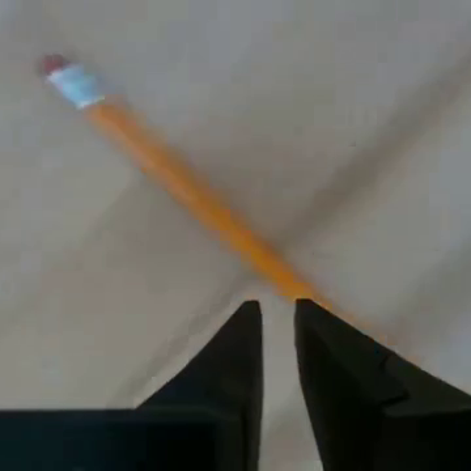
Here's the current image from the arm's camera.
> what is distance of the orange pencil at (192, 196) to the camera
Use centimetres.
14.5 centimeters.
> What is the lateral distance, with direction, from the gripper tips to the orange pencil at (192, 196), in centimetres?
Left 2.4 centimeters.
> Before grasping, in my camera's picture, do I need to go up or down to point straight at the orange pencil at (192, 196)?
Up.
